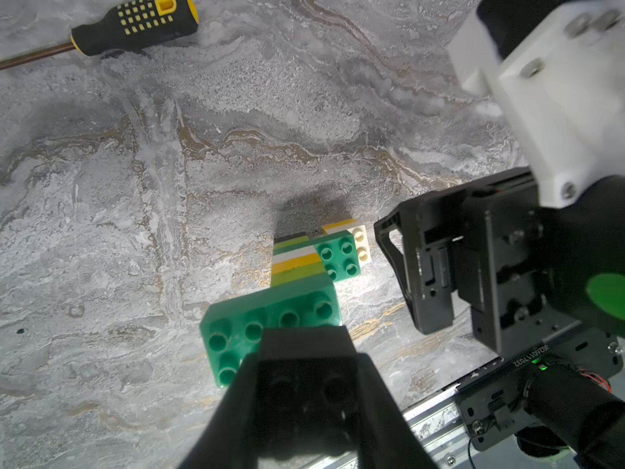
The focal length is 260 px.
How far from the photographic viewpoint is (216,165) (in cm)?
23.2

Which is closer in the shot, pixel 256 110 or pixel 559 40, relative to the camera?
pixel 559 40

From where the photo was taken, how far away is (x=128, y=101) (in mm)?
214

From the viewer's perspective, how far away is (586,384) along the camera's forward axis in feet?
0.883

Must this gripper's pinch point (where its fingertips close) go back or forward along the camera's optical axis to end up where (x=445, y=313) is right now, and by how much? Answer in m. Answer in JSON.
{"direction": "forward", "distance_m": 0.049}

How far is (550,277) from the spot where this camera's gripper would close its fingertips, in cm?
11.0

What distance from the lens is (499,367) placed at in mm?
309

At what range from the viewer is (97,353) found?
9.75 inches

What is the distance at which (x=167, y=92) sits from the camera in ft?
0.711

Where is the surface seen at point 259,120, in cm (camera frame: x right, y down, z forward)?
(-4.7, -9.5, 23.0)

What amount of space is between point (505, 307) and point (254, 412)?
11.3 cm

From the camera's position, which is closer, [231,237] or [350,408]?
[350,408]

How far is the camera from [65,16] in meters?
0.198

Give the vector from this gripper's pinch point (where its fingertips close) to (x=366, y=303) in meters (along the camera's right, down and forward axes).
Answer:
(0.056, 0.019, 0.177)

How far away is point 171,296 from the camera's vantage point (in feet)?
0.811

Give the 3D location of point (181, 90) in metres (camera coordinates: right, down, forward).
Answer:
(-0.112, -0.115, 0.218)

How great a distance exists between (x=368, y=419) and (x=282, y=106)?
0.224 metres

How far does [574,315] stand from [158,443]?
349 millimetres

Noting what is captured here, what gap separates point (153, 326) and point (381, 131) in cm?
27.6

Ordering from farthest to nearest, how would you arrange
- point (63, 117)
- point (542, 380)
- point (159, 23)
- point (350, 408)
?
point (542, 380) → point (63, 117) → point (159, 23) → point (350, 408)

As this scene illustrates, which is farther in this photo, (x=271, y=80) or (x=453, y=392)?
(x=453, y=392)

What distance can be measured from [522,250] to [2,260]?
0.375 metres

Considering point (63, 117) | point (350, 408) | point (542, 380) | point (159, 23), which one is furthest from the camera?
point (542, 380)

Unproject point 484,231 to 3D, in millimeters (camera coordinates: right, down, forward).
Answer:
(74, -1, 114)

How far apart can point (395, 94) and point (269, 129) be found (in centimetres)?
12.2

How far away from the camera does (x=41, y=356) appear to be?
24.1 cm

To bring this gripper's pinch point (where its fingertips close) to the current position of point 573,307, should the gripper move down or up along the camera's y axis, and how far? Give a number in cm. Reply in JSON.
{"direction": "up", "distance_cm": 1.8}
